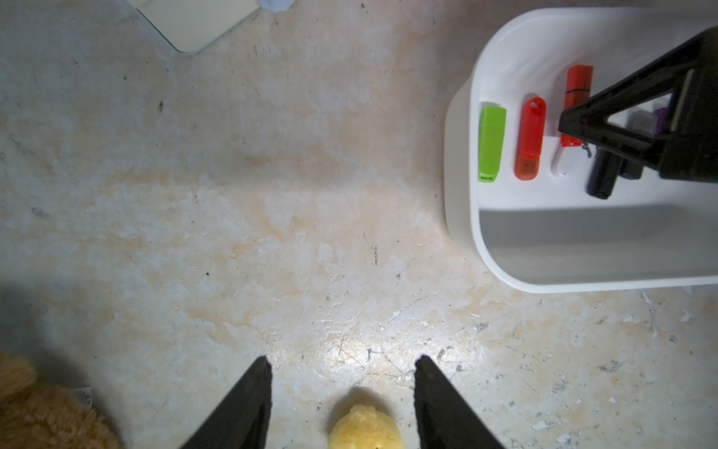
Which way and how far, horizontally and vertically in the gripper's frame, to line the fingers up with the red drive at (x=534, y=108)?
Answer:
6.2 inches to the right; 2.9 inches up
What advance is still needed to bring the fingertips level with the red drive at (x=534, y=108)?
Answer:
6.8 inches
